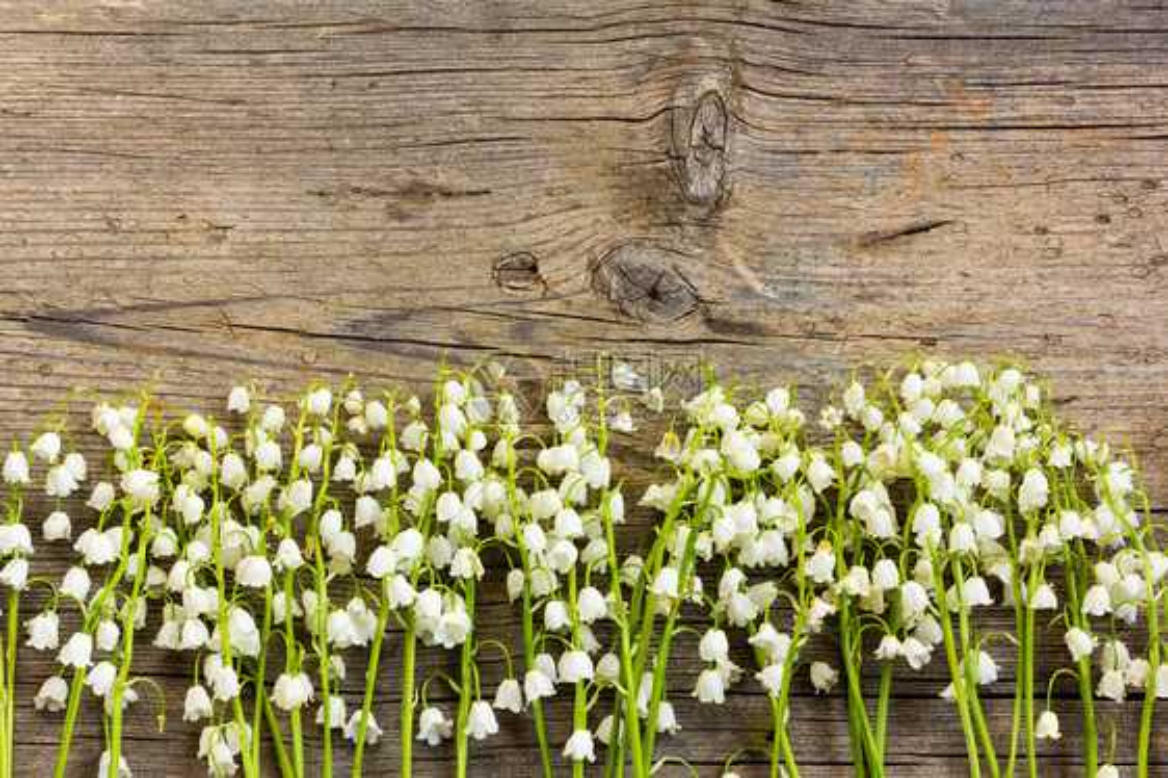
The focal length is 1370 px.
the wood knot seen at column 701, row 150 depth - 310 mm.
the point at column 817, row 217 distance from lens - 312 mm.
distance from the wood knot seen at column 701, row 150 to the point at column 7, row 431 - 168 mm.
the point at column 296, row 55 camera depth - 313 mm.
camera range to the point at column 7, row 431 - 304 mm.
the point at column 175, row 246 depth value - 308 mm.
